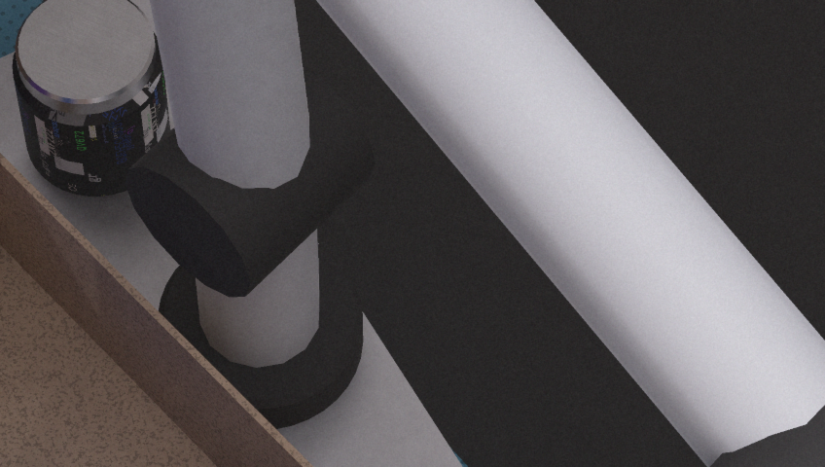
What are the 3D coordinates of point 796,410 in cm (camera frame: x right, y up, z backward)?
(15.2, -7.0, -116.3)

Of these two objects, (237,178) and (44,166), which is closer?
(237,178)

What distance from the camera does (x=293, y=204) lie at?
1.526m

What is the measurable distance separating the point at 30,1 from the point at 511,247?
0.720 meters

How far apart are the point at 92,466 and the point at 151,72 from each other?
0.230 m

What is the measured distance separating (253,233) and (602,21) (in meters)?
1.118

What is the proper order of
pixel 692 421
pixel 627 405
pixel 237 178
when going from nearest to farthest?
pixel 692 421, pixel 237 178, pixel 627 405

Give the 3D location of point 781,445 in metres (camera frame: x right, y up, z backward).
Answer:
(0.145, -0.083, -1.158)

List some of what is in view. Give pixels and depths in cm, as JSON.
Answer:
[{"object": "jar", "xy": [89, 91], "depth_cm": 168.7}]

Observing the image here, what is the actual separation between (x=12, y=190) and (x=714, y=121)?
1.006 metres

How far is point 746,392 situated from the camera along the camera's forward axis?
1167 mm

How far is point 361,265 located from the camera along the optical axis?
2460mm

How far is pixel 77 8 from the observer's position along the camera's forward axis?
1.716 m

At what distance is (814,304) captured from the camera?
2446 millimetres

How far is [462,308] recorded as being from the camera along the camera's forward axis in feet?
8.005

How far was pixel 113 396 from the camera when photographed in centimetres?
170.2

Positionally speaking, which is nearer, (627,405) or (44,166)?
(44,166)

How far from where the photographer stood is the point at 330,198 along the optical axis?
1.547 m
